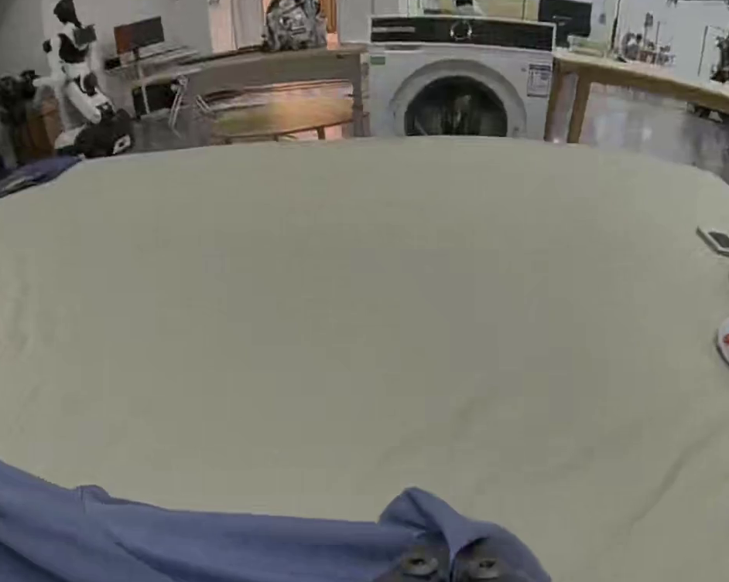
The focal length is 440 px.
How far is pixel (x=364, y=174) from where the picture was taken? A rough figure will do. approximately 779 millimetres
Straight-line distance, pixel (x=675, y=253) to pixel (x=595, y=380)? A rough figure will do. approximately 313 millimetres
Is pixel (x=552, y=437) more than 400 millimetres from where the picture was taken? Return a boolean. false
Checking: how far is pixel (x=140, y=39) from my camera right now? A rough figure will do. approximately 4521 millimetres
